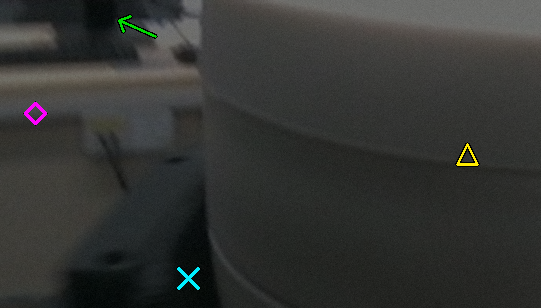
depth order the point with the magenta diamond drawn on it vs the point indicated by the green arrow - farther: The point indicated by the green arrow.
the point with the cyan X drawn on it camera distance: 79 millimetres.
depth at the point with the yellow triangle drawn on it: 53 millimetres.
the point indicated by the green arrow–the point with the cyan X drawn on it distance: 1842 millimetres.
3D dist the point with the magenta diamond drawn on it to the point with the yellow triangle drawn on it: 1382 millimetres.
